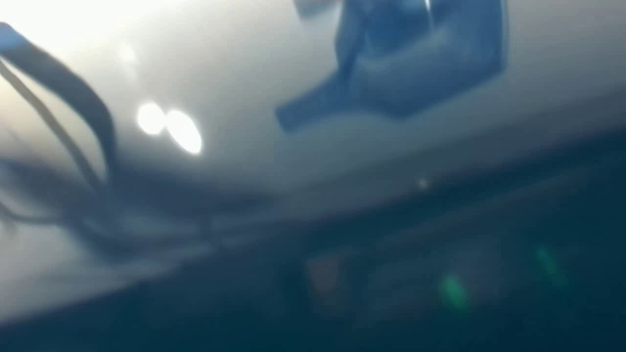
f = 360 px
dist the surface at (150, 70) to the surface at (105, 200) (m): 0.120
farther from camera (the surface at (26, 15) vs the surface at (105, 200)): surface at (105, 200)
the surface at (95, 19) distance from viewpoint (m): 0.211
